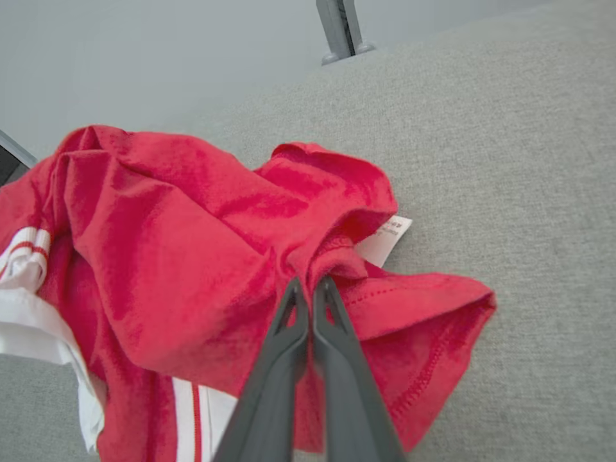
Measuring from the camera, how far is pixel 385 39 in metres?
0.61

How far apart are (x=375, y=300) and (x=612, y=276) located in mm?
101

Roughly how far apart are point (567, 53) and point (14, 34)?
981 millimetres

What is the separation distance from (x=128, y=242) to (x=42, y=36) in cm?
82.5

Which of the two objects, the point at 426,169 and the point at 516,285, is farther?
the point at 426,169

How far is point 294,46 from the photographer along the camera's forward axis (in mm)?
647

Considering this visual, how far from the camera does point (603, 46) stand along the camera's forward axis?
217mm

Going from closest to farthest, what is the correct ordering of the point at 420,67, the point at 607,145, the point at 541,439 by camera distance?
the point at 541,439
the point at 607,145
the point at 420,67

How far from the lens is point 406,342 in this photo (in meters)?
0.12

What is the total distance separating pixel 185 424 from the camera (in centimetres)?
14.4

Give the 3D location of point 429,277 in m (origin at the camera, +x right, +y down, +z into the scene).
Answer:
(0.053, 0.020, 0.137)

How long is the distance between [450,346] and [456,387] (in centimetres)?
1.6

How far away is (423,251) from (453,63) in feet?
0.62

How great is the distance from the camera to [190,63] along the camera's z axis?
69.7 centimetres

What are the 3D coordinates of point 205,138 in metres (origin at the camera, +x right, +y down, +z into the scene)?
(-0.105, -0.094, 0.329)

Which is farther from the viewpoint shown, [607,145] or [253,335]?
[607,145]

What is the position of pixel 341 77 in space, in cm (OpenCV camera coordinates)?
(3.3, -14.8, 31.8)

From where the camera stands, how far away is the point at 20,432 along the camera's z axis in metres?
0.19

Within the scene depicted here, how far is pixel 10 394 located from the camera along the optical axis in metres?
0.21

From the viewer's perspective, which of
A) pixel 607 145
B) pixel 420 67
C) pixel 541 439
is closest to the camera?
pixel 541 439

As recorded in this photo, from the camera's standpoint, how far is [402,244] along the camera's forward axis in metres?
0.17

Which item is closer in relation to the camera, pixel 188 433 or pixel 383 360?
pixel 383 360

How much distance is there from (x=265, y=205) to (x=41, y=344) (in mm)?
124
